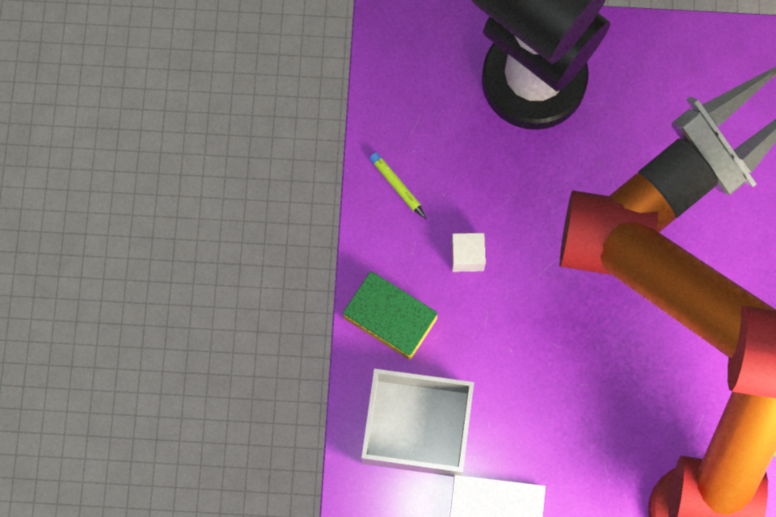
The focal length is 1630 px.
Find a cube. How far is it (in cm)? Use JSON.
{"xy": [468, 252], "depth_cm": 207.4}
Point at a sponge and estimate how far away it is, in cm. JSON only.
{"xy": [390, 315], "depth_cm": 206.1}
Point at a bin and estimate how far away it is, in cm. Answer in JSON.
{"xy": [417, 422], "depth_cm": 205.8}
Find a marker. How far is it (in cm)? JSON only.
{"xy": [397, 184], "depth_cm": 212.4}
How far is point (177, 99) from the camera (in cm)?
307.6
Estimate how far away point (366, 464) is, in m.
2.042
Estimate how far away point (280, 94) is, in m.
3.079
